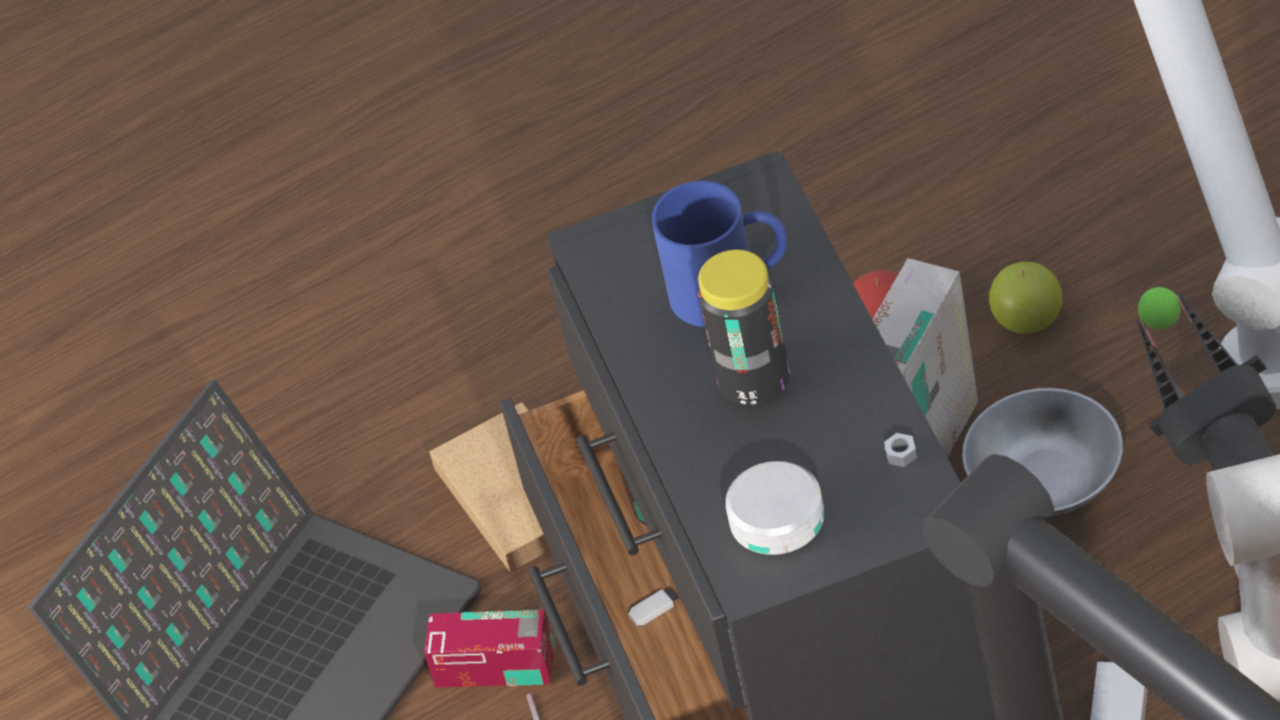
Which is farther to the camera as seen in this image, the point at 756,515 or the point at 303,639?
the point at 303,639

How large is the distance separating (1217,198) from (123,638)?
119.0 cm

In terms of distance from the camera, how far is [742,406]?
3.966 m

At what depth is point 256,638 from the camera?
4.486m

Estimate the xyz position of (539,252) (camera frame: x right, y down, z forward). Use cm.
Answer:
(-11.1, -11.9, 479.9)

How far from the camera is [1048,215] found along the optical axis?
15.484 ft

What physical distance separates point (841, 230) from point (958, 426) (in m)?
0.329

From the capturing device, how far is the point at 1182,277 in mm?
4632

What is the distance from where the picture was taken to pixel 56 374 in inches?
188.56

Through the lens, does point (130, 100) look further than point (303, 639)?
Yes

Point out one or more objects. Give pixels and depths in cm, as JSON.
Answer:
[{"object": "nut", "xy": [900, 443], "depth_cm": 390.2}, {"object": "jar", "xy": [743, 327], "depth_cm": 387.8}]

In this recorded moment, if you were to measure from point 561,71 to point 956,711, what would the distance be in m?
1.230

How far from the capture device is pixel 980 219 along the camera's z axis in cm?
473.1

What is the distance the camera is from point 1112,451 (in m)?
4.455

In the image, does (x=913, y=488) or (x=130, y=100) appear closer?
(x=913, y=488)

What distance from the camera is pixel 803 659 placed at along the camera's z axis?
152.70 inches

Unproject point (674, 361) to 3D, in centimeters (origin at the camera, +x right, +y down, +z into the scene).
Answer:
(3.2, 0.1, 401.5)

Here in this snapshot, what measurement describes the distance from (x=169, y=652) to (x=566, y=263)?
0.660 metres
